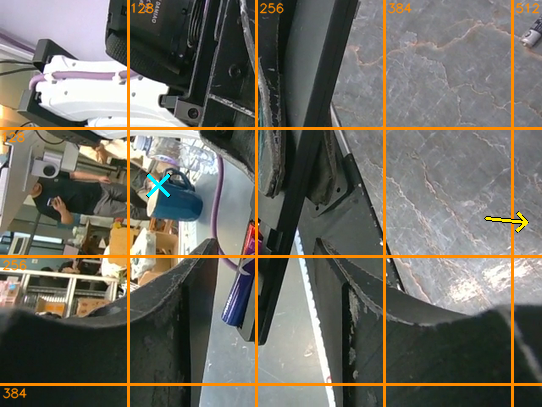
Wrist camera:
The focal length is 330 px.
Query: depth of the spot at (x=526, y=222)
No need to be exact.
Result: about 232 mm
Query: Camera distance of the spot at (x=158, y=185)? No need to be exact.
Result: about 736 mm
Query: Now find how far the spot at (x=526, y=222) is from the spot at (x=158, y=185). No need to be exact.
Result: about 665 mm
